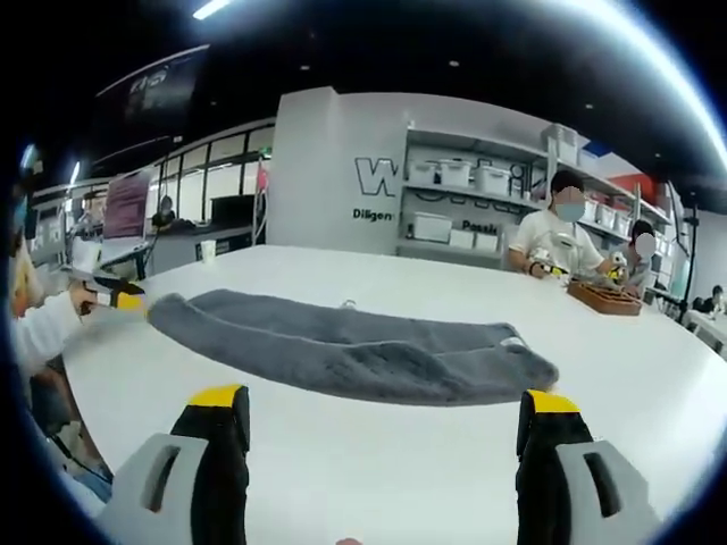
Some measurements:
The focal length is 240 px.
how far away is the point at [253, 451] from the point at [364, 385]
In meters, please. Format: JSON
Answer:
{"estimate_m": 0.153}
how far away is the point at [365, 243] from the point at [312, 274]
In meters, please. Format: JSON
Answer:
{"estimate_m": 2.147}
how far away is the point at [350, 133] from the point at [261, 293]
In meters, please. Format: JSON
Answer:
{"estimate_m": 2.709}
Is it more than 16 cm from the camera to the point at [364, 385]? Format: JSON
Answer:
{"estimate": true}
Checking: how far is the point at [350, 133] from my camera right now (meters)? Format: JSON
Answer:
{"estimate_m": 2.529}
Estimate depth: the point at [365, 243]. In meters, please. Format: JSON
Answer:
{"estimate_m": 2.865}
